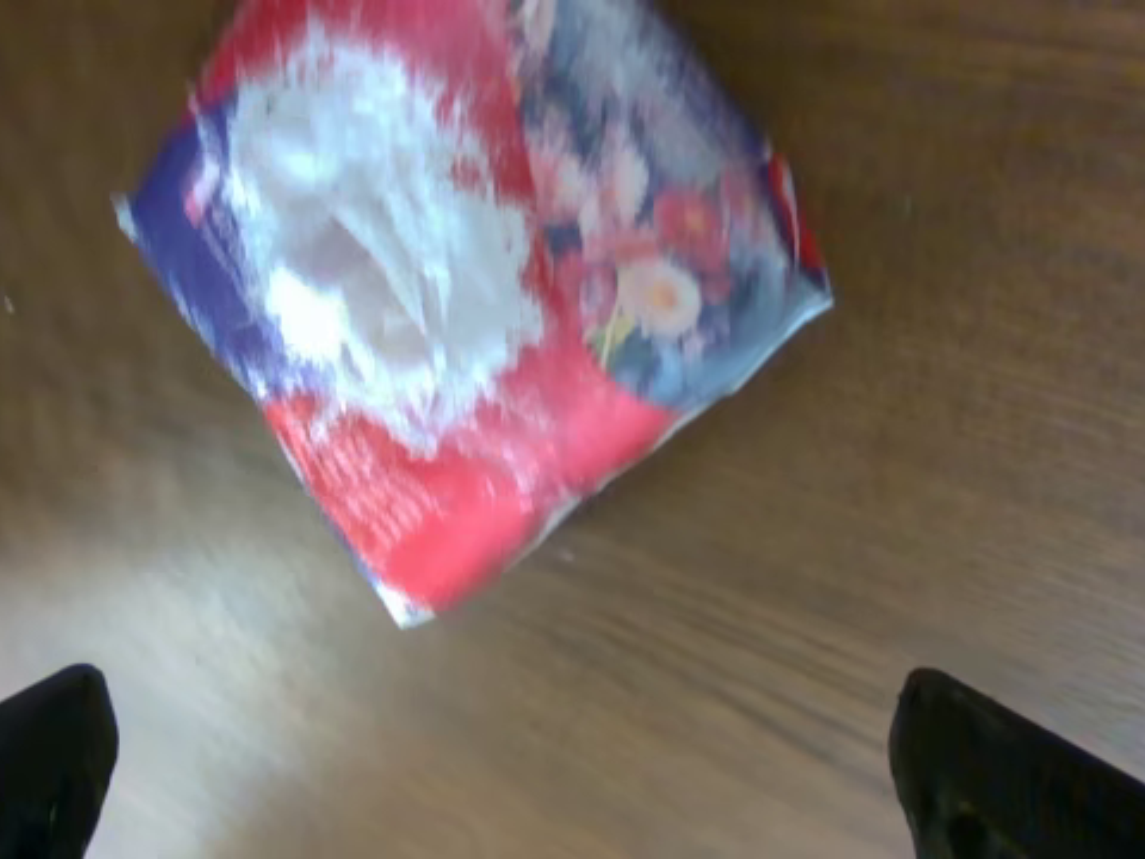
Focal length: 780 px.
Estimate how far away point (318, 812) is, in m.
0.289
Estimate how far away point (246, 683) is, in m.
0.292
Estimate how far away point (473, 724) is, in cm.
24.7
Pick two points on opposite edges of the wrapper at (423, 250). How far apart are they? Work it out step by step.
True size ~ 11.9 cm
Opposite edges: (238, 381), (695, 60)
Size in pixels = sqrt((695 - 238)**2 + (381 - 60)**2) = 558 px
